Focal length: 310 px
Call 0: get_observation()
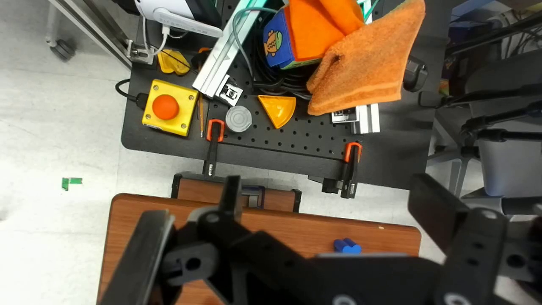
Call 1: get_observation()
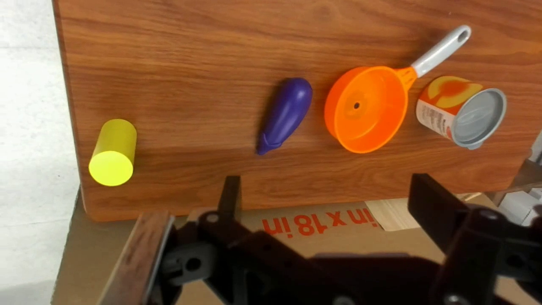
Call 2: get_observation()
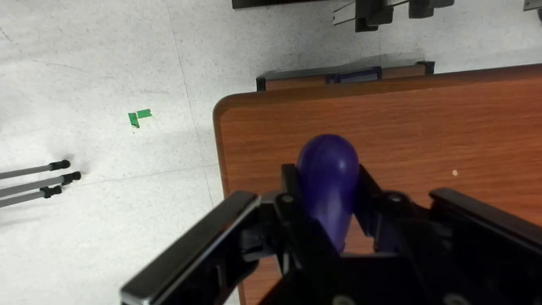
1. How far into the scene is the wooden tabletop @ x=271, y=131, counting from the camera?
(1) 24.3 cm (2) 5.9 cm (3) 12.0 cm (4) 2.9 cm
1
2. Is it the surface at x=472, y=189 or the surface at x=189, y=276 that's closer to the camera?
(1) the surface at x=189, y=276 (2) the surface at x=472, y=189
1
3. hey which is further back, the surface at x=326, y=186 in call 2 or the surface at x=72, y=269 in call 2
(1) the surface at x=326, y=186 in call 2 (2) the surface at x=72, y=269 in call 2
2
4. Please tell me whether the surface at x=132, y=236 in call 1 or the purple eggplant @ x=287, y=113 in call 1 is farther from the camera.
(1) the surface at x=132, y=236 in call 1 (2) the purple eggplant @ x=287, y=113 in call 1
2
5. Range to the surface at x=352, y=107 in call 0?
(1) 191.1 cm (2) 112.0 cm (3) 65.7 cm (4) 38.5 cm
3
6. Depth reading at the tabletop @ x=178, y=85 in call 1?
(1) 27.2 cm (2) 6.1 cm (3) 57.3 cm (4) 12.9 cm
1
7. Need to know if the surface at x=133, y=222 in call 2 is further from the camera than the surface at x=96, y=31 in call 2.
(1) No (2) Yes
2
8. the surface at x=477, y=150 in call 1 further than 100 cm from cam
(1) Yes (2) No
2
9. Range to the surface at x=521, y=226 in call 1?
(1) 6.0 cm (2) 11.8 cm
2
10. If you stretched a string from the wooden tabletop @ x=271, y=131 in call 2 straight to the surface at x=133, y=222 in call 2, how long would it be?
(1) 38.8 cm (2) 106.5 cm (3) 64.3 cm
2
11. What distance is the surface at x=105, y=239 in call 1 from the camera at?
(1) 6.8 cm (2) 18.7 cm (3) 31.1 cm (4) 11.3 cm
3
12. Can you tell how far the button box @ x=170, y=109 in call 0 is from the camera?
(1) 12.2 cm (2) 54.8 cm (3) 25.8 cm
2
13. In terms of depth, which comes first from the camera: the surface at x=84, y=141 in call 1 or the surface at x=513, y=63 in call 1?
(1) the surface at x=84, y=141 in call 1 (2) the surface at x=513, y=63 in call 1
1
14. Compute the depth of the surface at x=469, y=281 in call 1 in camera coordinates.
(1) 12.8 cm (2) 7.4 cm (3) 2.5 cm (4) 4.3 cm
2
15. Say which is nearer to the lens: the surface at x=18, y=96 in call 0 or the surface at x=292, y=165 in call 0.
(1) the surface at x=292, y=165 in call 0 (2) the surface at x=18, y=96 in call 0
1
